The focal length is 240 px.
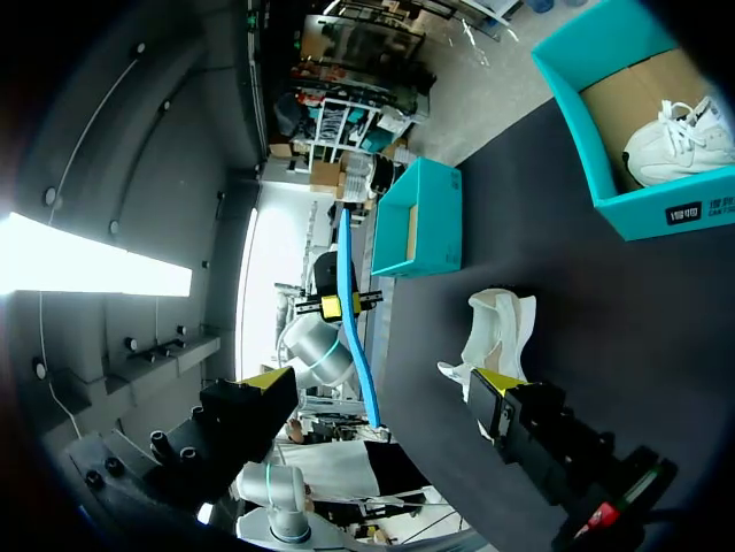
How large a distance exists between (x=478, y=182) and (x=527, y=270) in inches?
11.27

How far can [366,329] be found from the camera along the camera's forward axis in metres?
1.48

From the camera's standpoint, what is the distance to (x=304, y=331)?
0.46m

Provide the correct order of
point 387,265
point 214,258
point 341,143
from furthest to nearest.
point 214,258 > point 341,143 > point 387,265

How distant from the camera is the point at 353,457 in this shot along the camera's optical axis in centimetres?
85.3

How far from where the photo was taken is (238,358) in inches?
163.44

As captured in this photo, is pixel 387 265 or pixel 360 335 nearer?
pixel 387 265

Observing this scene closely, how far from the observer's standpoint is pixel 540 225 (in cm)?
37.1

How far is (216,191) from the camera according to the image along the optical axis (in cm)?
377.1

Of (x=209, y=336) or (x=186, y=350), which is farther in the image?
(x=209, y=336)

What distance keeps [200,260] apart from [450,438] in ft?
16.19

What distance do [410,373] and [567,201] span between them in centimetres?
71.6

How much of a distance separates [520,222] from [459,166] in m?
0.32

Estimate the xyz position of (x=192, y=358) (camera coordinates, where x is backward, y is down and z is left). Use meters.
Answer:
(-2.819, 1.193, 3.049)

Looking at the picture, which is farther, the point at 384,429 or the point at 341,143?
the point at 341,143

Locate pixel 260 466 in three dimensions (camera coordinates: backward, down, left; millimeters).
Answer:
(-429, 473, 319)

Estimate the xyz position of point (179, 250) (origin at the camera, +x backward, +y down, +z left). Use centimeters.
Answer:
(-285.0, -53.7, 330.2)

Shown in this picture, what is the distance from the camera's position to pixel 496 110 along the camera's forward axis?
1.41 m

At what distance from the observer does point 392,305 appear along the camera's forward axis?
41.60 inches

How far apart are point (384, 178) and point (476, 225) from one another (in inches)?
49.48

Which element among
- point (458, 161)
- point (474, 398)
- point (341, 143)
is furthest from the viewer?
point (341, 143)

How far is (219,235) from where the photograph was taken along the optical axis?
4.15m

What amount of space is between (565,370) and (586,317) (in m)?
0.09
